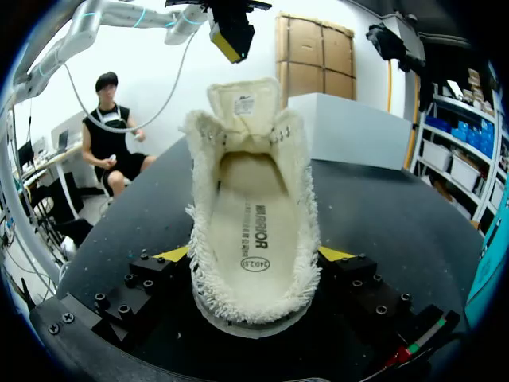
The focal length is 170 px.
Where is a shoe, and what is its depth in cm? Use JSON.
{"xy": [255, 243], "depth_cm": 11.3}
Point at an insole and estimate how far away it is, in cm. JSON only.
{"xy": [253, 224], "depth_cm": 12.8}
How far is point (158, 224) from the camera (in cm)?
15.2
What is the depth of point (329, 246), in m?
0.13
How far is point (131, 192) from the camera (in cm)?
20.4
